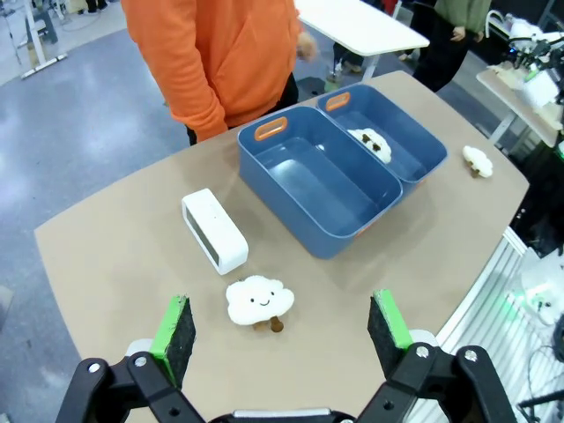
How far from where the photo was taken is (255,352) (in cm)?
45.0

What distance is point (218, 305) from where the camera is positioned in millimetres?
482

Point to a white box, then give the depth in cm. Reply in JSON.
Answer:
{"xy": [214, 232], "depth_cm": 47.2}

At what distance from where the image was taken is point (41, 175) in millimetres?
1558

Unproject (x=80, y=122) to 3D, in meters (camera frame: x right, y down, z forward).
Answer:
(-1.380, -0.641, 1.829)

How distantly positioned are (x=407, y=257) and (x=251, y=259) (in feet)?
0.982

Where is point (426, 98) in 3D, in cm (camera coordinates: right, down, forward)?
(48.2, -39.2, 93.8)

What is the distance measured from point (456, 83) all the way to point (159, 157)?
3.146 metres

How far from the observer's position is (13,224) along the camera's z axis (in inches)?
53.51

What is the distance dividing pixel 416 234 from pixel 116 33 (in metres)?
3.370

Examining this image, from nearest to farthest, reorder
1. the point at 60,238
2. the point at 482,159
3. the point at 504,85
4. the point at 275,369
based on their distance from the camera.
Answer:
1. the point at 275,369
2. the point at 60,238
3. the point at 482,159
4. the point at 504,85

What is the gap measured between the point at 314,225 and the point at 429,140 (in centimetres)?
39.2

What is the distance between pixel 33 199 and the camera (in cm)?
146.3

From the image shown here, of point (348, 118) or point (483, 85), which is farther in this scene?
point (483, 85)

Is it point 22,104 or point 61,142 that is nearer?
point 61,142

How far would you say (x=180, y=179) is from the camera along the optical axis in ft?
1.961

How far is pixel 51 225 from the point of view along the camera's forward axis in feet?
1.628

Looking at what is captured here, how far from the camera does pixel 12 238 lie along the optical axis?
131.7 cm
